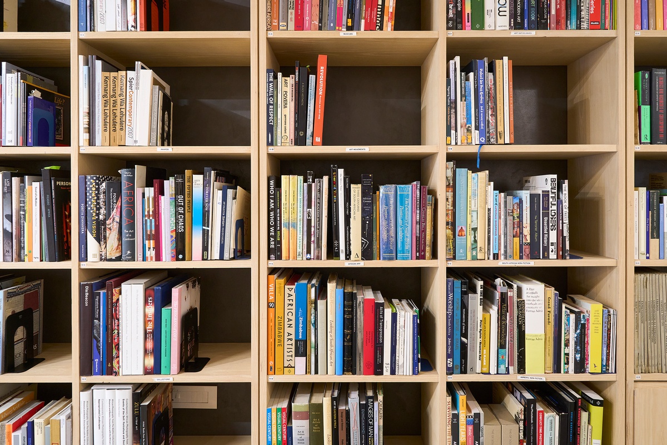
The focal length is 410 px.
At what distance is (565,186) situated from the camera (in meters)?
1.55

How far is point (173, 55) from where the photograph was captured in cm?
177

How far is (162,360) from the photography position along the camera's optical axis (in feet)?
5.12

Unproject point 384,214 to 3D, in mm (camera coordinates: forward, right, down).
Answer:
(1567, 196, -31)

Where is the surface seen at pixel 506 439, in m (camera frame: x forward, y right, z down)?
(1.56, 0.66, 0.82)

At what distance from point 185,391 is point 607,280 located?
74.6 inches

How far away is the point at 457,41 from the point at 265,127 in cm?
82

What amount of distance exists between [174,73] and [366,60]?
90 centimetres

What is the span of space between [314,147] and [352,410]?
3.33 feet

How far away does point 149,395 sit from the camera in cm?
163

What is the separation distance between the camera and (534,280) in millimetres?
1738

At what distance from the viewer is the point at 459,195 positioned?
1.55 m

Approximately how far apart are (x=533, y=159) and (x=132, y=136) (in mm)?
1728

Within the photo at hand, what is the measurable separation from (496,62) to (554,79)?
58cm

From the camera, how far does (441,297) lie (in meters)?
1.55

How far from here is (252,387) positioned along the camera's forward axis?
1.56m

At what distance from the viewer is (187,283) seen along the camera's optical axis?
1683 mm

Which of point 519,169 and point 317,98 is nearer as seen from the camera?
point 317,98

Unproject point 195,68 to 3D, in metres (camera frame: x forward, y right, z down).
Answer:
(1.95, -0.66, -0.73)

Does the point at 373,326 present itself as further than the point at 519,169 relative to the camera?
No

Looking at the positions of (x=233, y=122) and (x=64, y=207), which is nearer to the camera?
(x=64, y=207)
